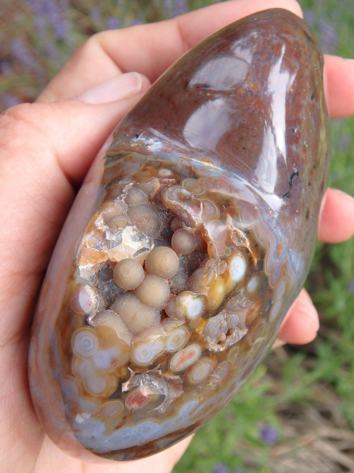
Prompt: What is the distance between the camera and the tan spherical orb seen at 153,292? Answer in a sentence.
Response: The camera is 12.7 cm from the tan spherical orb seen at 153,292.

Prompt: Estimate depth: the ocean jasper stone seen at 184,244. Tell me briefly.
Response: Looks like 13.1 cm.

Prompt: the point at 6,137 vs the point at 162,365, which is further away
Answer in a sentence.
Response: That would be the point at 6,137.

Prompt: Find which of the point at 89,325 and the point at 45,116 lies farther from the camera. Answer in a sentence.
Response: The point at 45,116, it's more distant.

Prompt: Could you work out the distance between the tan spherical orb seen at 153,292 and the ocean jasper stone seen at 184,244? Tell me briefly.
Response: About 1.1 cm, straight-line.

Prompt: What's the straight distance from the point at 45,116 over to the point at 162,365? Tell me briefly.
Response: Somewhere around 7.1 cm.

